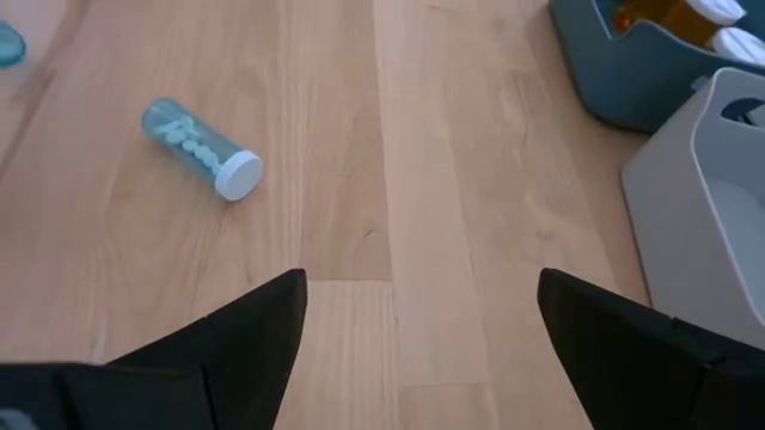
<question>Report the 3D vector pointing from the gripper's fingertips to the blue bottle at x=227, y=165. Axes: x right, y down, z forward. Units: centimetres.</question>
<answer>(-8.5, -4.3, 7.5)</answer>
